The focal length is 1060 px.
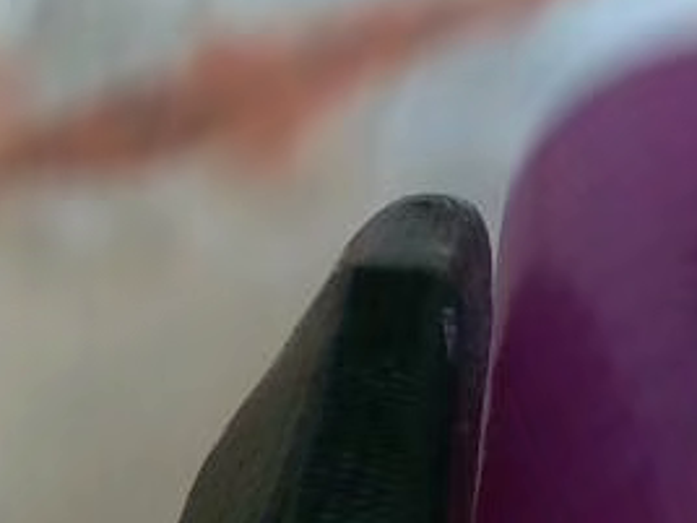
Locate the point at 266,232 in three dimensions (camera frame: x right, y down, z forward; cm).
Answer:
(-1.2, -0.5, 16.8)

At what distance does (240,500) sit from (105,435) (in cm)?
10.2

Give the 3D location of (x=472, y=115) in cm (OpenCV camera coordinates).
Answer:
(2.0, -2.3, 16.6)

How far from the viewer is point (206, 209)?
0.171 meters

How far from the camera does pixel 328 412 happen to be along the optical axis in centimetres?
6.5

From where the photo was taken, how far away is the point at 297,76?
0.573ft

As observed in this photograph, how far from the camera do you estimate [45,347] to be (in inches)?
6.66

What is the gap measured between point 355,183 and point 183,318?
0.108 feet

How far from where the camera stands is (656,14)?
16.5 cm

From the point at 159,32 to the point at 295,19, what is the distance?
0.023m

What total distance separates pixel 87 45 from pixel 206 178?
34 millimetres

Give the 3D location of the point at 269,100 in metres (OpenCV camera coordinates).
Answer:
(-0.013, -0.027, 0.174)

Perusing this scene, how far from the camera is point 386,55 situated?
17.3 centimetres

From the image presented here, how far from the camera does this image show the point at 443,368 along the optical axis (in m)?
0.068

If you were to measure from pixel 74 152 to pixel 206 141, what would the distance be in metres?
0.022

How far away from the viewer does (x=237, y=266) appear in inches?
6.56

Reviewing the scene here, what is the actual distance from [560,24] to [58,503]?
0.105 meters

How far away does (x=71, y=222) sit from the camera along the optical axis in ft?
0.573
